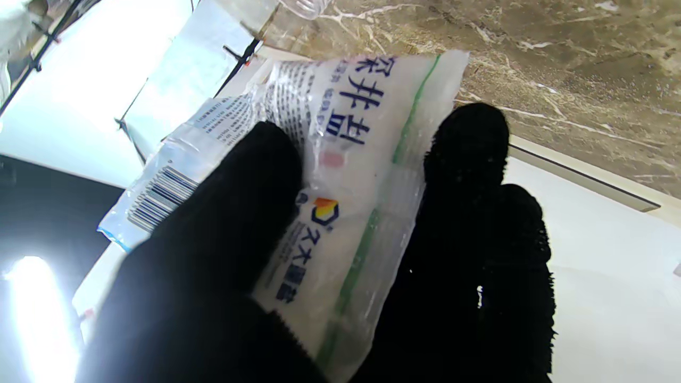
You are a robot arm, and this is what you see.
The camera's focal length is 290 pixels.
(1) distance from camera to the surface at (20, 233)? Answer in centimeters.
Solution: Close to 218.5 centimeters.
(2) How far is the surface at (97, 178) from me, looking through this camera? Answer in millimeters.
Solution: About 2971 millimeters.
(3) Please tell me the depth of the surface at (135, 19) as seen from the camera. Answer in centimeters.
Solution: That's 235.1 centimeters.
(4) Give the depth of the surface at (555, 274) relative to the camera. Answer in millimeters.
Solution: Around 439 millimeters.
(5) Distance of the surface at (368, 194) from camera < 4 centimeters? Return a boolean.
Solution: false
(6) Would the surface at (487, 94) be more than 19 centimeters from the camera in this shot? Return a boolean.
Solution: true
